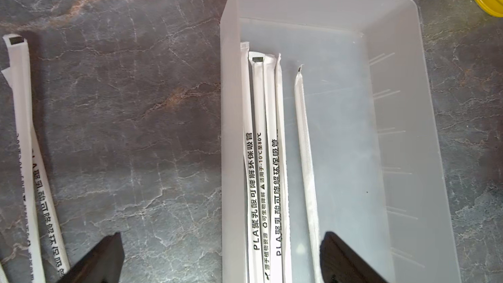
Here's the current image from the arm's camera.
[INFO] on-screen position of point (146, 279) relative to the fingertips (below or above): below
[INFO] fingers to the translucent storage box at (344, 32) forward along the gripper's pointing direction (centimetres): 20.1
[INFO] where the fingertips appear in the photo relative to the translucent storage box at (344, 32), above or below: below
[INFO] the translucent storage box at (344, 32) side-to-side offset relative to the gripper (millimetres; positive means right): +139
